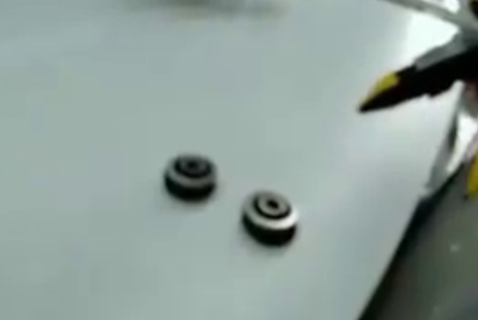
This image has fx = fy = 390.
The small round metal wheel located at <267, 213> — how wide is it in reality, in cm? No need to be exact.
4 cm.
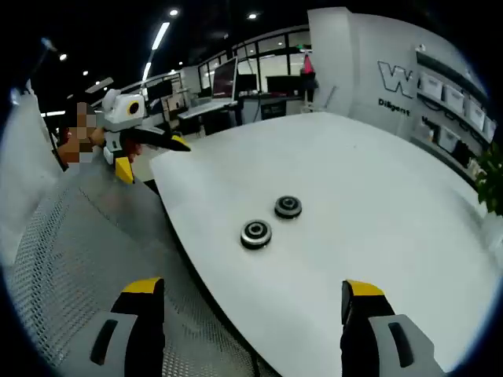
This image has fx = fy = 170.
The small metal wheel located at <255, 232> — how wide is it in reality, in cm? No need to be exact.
4 cm.
